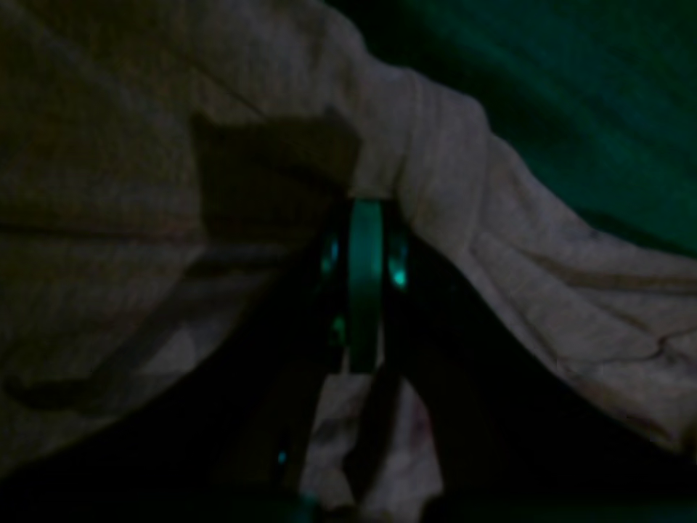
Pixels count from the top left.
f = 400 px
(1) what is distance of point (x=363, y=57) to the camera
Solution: roughly 107 mm
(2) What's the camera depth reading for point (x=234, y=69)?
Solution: roughly 108 mm
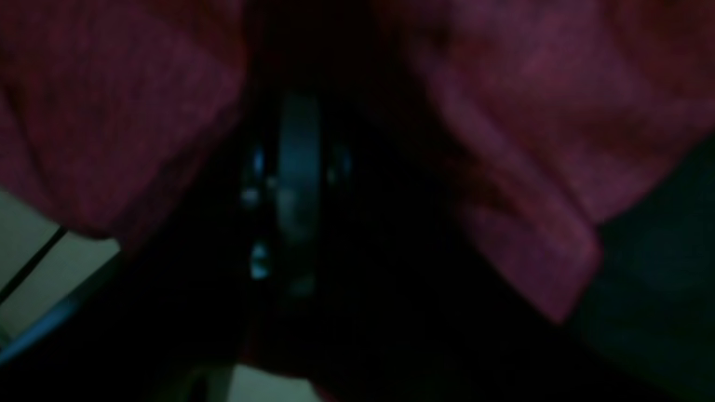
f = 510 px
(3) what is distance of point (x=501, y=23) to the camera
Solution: roughly 100 mm
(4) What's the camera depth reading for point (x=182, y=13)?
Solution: roughly 110 mm
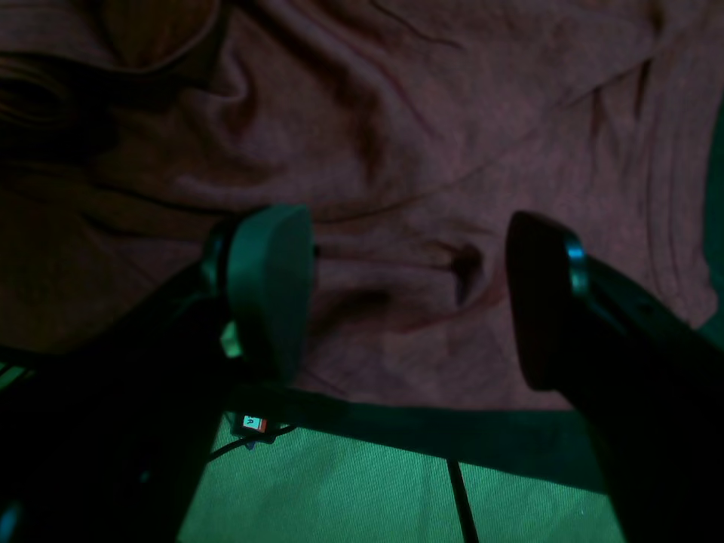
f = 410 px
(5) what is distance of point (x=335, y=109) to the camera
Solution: roughly 157 mm
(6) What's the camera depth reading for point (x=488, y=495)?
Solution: roughly 1009 mm
